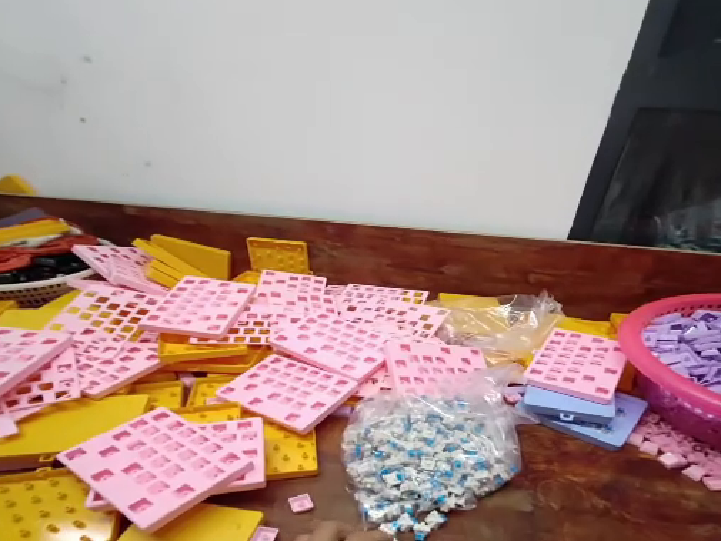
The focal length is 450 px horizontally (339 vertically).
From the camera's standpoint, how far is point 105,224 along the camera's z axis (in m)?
0.901

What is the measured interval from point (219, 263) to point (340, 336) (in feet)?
1.277

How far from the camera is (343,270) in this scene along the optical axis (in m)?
0.819

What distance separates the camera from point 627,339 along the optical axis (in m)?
0.479

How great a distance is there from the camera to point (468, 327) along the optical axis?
2.112 feet

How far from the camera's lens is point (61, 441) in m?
0.431

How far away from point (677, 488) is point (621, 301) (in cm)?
44.2

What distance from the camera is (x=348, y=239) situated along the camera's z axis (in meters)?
0.783

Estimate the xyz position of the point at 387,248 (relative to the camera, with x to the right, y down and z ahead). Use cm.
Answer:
(4.6, -4.2, 76.8)

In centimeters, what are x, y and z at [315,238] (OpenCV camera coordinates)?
(-7.0, -6.3, 79.7)

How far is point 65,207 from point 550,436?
0.939 m

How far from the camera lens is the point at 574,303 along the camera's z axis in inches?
29.85

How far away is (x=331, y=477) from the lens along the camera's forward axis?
40.1 cm

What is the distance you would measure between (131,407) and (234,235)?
44.5 cm

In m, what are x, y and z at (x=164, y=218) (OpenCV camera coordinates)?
(-0.330, -0.104, 0.872)

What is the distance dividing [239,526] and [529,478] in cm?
28.2

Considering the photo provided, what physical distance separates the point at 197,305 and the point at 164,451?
0.962 ft

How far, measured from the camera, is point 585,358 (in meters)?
0.513
